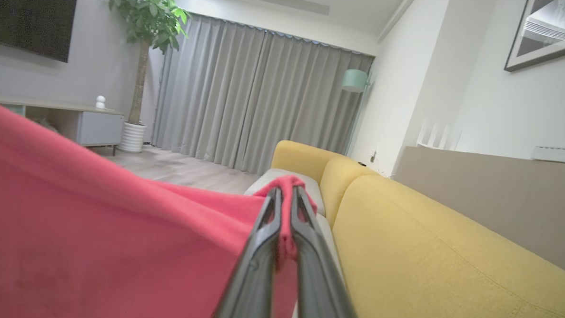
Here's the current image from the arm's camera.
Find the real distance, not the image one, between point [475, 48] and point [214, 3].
about 3.27 m
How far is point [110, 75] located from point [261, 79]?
about 1.83 m
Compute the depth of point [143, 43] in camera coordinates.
about 2.83 m
